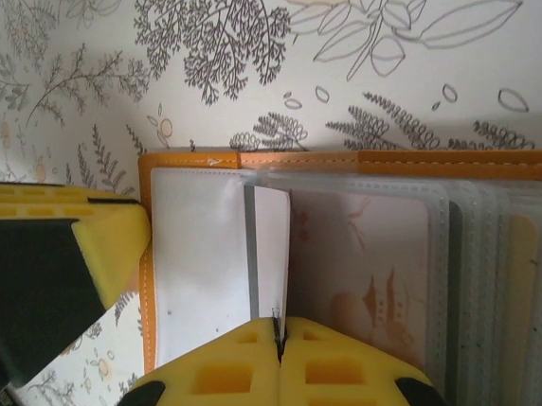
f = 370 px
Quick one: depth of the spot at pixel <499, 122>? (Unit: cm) Approximately 8.1 centimeters.
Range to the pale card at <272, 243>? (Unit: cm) Approximately 10.9 centimeters.
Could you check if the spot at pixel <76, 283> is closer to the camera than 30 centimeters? Yes.
